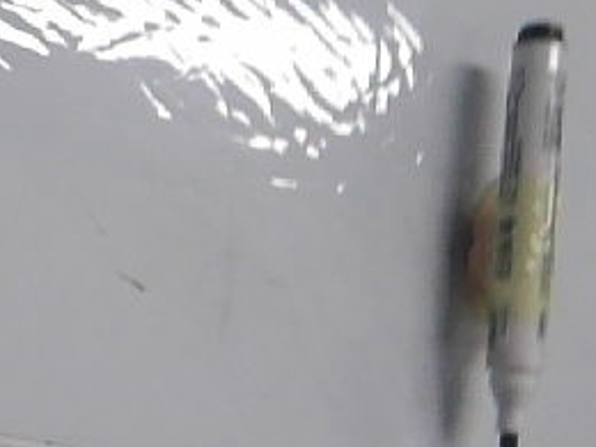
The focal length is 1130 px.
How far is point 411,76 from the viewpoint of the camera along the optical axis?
34.3 centimetres

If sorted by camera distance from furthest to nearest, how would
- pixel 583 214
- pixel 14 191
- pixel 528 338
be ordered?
pixel 583 214 → pixel 528 338 → pixel 14 191

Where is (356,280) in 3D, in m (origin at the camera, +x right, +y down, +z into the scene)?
(0.016, 0.016, 0.323)

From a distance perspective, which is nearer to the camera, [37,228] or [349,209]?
[37,228]

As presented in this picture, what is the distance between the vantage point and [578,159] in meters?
0.376

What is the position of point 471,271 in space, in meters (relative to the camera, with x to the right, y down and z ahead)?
(0.050, 0.014, 0.339)

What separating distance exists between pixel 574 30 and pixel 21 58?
18.8 centimetres

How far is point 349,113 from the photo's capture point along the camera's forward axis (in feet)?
1.080

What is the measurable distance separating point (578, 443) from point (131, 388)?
15.3cm

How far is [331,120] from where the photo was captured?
1.067 ft

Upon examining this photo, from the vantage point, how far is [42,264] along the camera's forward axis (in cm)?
27.2

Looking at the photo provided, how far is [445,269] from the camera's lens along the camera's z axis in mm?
341

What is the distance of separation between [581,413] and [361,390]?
8.3 centimetres

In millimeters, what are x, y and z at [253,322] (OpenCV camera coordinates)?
(-12, 26, 302)

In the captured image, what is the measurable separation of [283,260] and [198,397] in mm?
46

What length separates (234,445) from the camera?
293 millimetres

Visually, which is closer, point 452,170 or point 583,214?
point 452,170

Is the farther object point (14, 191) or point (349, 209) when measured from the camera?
point (349, 209)

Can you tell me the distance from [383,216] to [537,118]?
0.051m

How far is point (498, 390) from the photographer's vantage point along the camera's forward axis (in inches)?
12.63

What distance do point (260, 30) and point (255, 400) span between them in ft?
0.333

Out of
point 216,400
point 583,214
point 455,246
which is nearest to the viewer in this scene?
point 216,400

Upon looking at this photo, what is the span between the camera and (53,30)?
0.929 feet
